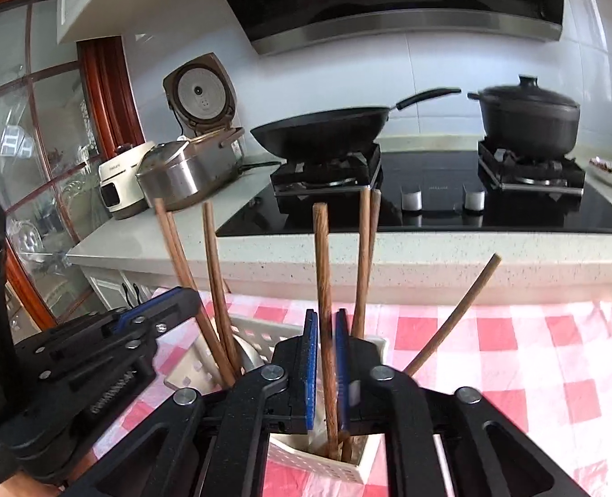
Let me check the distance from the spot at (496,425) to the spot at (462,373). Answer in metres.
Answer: That's roughly 0.272 metres.
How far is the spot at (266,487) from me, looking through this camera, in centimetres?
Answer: About 20.4 centimetres.
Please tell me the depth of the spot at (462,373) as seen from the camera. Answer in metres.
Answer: It's roughly 0.265 metres from the lens.
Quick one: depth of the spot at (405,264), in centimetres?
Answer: It's roughly 32.0 centimetres from the lens.
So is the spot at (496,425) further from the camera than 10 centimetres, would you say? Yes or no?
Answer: no
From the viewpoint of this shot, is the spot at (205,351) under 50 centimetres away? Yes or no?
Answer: yes
